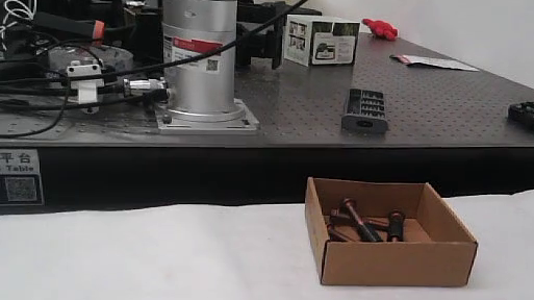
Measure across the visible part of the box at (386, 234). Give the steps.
True span ≈ 16.8 cm
Edges: (308, 230), (476, 239)
Span in the image = √((476 − 308)² + (239 − 230)²) = 168 px
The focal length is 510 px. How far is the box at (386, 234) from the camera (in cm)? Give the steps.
Distance from the camera = focal length × true span ÷ span in the image = 510 × 16.8 ÷ 168 = 51.0 cm
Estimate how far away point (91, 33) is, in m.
0.745
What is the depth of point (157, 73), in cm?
70.9
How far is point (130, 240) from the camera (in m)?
0.518
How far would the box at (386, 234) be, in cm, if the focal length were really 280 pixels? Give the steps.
Distance from the camera = focal length × true span ÷ span in the image = 280 × 16.8 ÷ 168 = 28.0 cm
